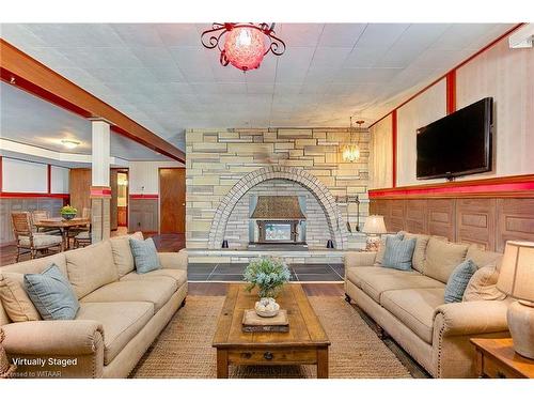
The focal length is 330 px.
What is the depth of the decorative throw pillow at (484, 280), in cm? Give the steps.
Edges: (462, 296), (506, 296)
Physical size ~ 29.2 cm
Size in the image = 506 - 462 = 44 px
Depth = focal length * physical size / size in the image = 330 * 29.2 / 44 = 219.0 cm
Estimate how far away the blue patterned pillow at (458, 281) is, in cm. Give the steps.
Edges: (469, 259), (448, 303)
Physical size ~ 35.5 cm
Size in the image = sqrt((469 - 448)**2 + (303 - 259)**2) = 49 px
Depth = focal length * physical size / size in the image = 330 * 35.5 / 49 = 239.1 cm
